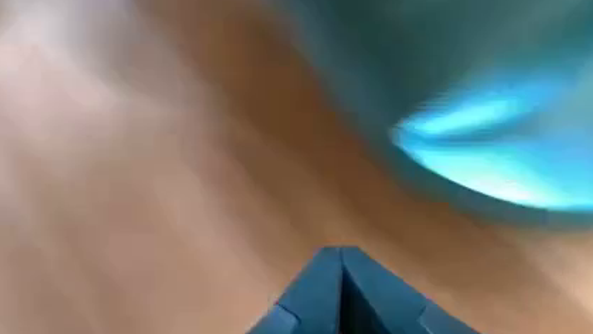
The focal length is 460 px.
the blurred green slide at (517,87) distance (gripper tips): 9.2 cm
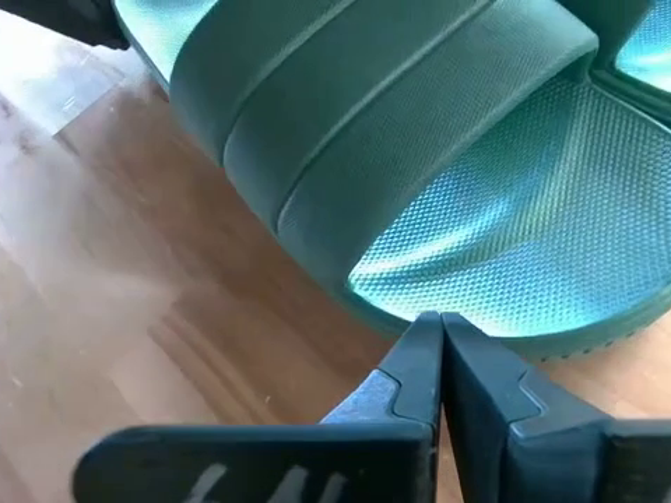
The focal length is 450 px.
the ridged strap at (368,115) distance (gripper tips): 5.4 cm
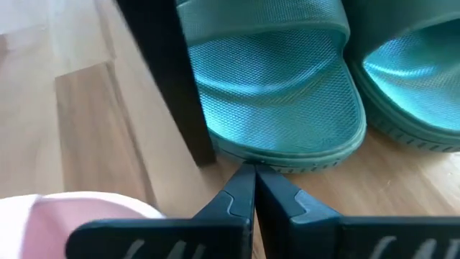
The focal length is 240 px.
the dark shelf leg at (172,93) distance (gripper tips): 5.8 cm
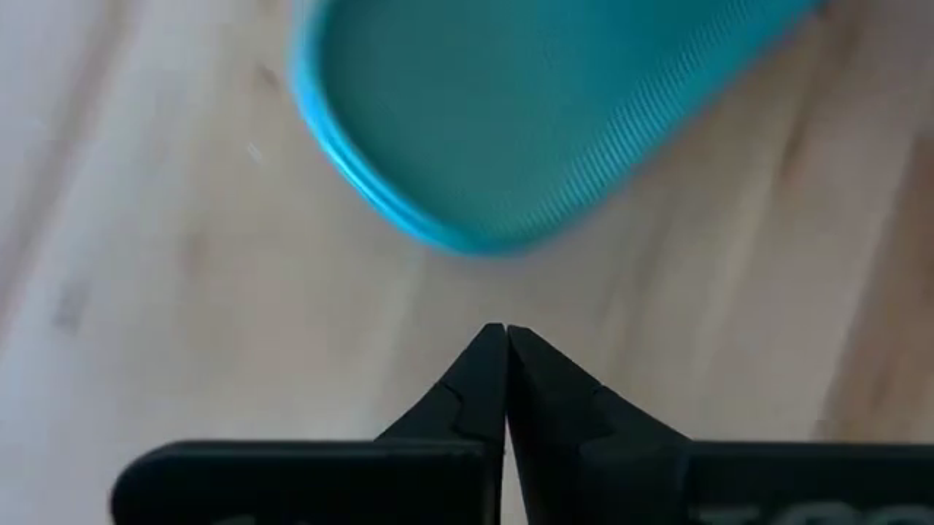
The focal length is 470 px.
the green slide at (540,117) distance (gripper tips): 6.1 cm
